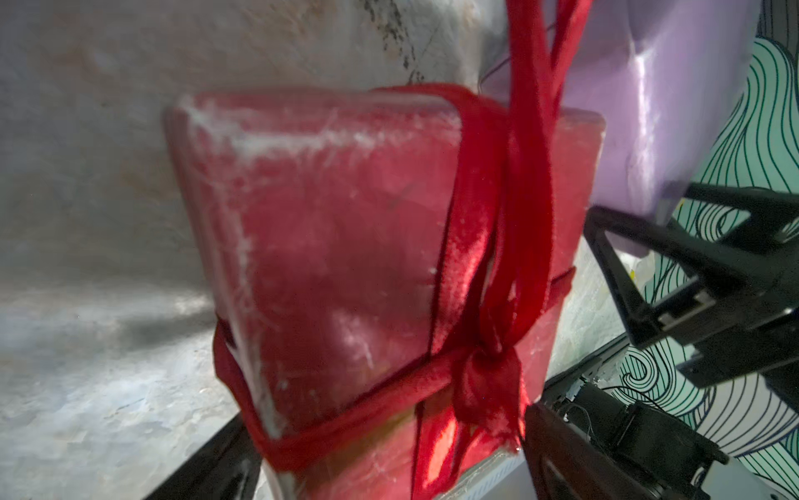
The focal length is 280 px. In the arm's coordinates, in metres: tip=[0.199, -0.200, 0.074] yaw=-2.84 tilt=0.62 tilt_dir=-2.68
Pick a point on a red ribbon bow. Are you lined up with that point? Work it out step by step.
Red ribbon bow: at (500, 207)
Where the gripper would land if lowered straight down: (319, 316)
Gap right in the picture ≈ 0.024 m
Gap up in the picture ≈ 0.066 m
Picture right, in the arm's axes = (cos(yaw), sin(yaw)) = (cos(-2.84), sin(-2.84)) = (-0.955, -0.297)
Picture up, in the arm's axes = (-sin(yaw), cos(yaw)) = (0.297, -0.955)
Move = gap right · picture right + gap up · picture up = 0.024 · (-0.955, -0.297) + 0.066 · (0.297, -0.955) = (-0.003, -0.070) m
Goal = tip + move = (0.199, -0.200) + (-0.003, -0.070) = (0.196, -0.270) m
Distance to move = √((-0.003)² + (-0.070)²) = 0.070 m
Lined up (within 0.02 m)? 0.070 ≥ 0.02, so no
